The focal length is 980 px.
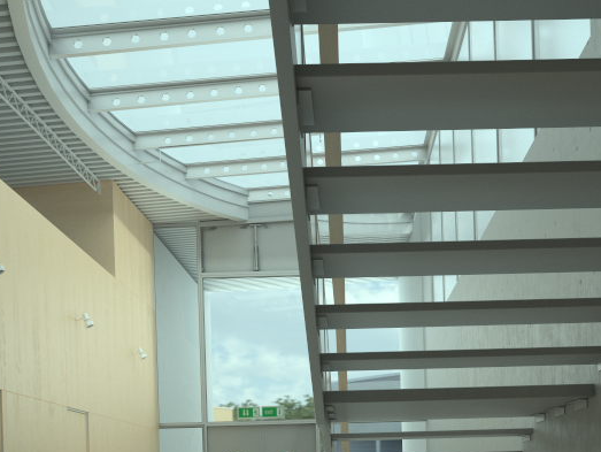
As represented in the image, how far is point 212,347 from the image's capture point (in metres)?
17.4

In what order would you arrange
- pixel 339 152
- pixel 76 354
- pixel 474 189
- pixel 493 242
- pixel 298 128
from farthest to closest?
pixel 76 354, pixel 339 152, pixel 493 242, pixel 474 189, pixel 298 128

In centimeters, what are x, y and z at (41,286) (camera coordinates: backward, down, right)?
(-1114, 69, -284)

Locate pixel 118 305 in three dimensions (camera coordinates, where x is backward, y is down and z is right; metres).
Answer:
(-14.78, 1.18, -2.67)

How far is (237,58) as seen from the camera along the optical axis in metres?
12.4

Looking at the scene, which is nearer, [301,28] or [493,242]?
[493,242]

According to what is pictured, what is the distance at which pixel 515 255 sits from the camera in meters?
4.14

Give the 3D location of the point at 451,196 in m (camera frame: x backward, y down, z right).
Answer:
(-3.86, -0.11, 0.58)

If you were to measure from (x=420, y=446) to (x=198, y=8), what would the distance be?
876 centimetres

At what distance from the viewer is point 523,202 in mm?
3961

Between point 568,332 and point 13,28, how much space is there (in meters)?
6.43

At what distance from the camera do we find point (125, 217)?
51.7ft

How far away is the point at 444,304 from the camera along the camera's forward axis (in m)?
4.47

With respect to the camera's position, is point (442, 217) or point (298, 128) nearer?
point (298, 128)

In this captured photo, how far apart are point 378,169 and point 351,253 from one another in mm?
533

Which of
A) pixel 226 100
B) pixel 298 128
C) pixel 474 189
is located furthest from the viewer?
pixel 226 100

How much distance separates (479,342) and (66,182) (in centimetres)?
743

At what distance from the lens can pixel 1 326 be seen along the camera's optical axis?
9729 millimetres

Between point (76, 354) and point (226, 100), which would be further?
point (226, 100)

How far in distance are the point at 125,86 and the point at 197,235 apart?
5.21 meters

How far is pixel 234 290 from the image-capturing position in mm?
17614

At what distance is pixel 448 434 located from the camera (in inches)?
279

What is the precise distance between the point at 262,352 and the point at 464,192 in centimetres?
1376
